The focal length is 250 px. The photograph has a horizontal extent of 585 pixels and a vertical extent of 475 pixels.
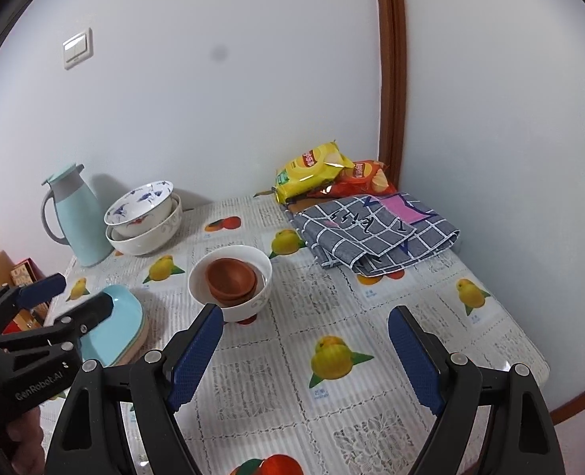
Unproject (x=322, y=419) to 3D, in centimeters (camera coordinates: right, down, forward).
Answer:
(3.0, 19.9, 21.2)

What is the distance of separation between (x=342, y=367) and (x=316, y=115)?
570mm

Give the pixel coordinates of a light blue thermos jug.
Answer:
(76, 215)

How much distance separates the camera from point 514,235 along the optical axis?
328mm

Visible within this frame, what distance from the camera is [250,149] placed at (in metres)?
0.581

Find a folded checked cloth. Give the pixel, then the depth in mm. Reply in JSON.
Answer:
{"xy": [372, 230], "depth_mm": 420}

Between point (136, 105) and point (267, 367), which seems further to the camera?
point (136, 105)

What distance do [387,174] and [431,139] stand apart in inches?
8.19

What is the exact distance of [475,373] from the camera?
0.185ft

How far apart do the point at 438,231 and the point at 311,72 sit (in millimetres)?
471

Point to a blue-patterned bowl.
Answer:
(140, 208)

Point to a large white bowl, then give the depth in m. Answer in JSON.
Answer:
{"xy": [150, 240], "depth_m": 0.420}

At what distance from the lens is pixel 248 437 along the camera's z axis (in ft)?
0.654

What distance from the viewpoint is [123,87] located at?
1.261 ft

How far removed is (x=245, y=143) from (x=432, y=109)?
474mm

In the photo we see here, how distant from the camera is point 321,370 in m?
0.262

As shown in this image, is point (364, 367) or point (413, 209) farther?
point (413, 209)

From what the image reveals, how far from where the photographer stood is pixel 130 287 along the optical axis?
1.244 ft

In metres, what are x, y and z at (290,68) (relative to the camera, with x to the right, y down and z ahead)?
(-0.010, -0.406, 0.490)

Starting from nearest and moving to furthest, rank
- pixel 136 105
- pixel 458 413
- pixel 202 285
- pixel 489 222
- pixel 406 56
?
pixel 458 413 → pixel 202 285 → pixel 489 222 → pixel 136 105 → pixel 406 56

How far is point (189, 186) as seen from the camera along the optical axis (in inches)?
22.89
